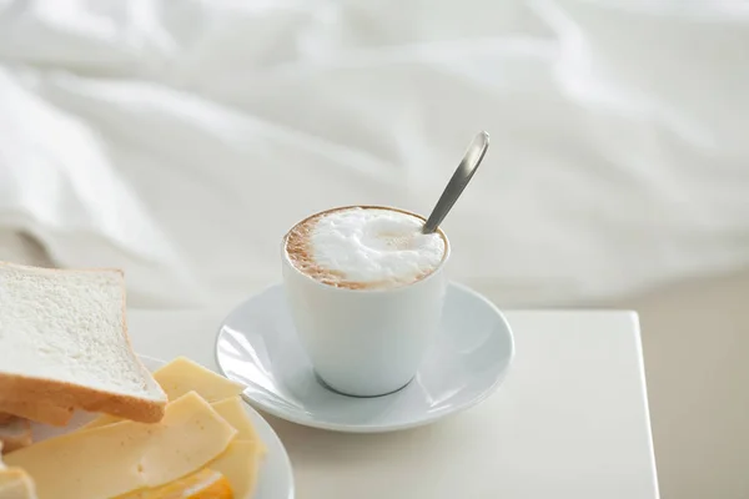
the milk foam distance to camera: 758 mm
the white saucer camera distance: 770 mm
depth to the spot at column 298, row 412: 756 mm
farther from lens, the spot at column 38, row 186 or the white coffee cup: The spot at column 38, row 186
